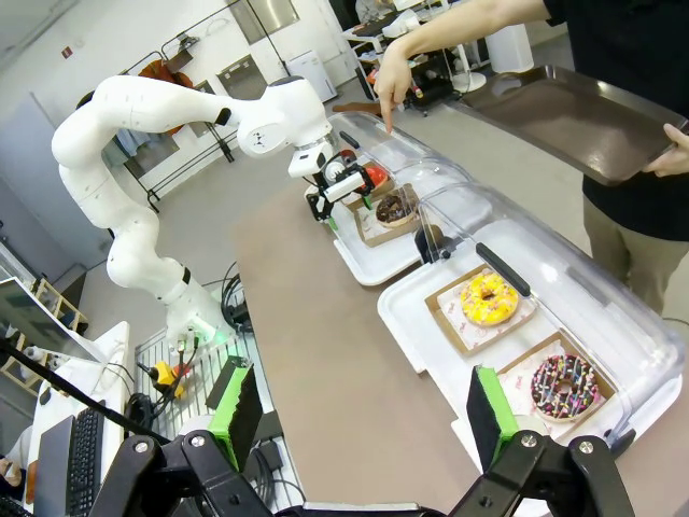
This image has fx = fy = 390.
Q: distance camera pixel (240, 213)
Give it in cm. Number only.
A: 297.9
Q: Work out how far pixel (281, 290) is from the camera's viewpoint. Give it in cm. Number only.
A: 85.6
Q: Give me the depth of pixel (397, 111). Give it in cm. Number only.
A: 324.4
Q: At what distance from the camera does pixel (582, 59) appear in cm? Number only.
A: 54.7
